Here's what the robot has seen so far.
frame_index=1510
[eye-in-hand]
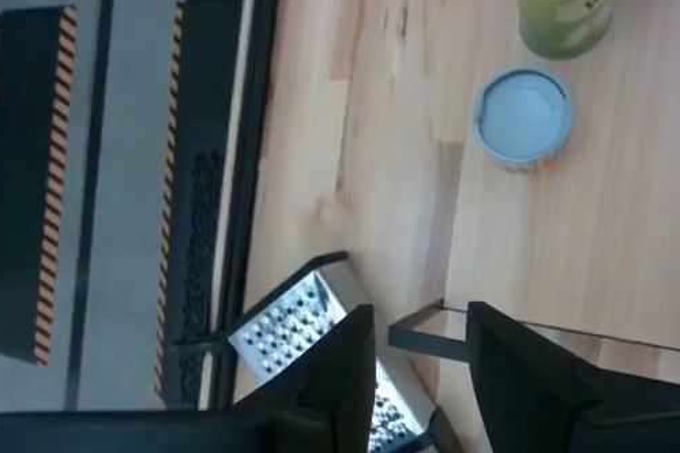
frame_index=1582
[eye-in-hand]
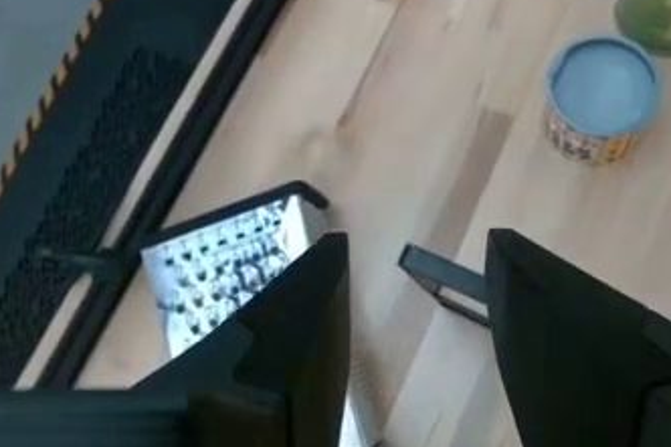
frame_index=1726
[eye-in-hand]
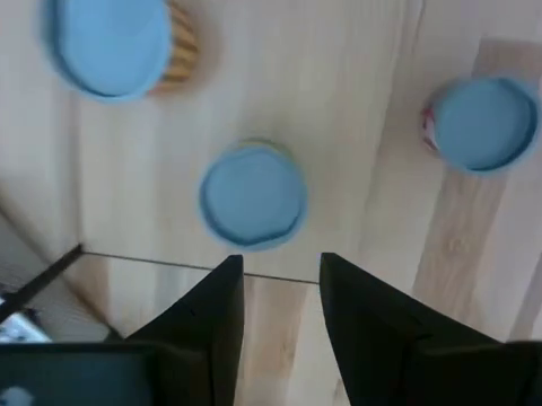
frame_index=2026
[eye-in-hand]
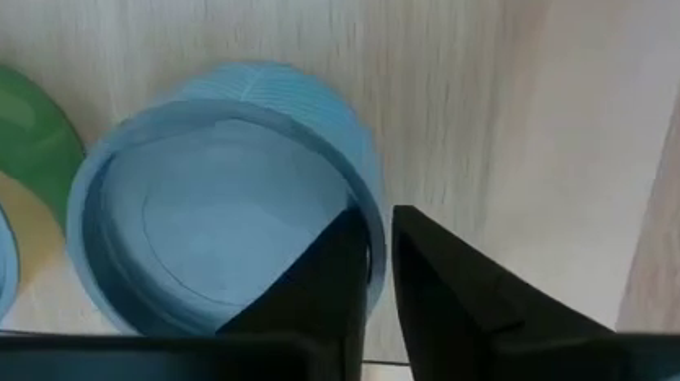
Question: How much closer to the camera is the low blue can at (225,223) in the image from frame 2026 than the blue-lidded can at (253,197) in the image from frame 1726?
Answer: 10.4 centimeters.

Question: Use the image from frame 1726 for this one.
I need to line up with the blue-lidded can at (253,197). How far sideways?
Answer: Left by 0.7 centimeters.

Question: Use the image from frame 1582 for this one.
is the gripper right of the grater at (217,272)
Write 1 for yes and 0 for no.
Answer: 1

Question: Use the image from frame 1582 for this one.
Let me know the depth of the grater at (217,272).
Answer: 43.1 centimeters.

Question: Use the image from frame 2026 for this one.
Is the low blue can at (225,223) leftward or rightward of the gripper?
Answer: Left.

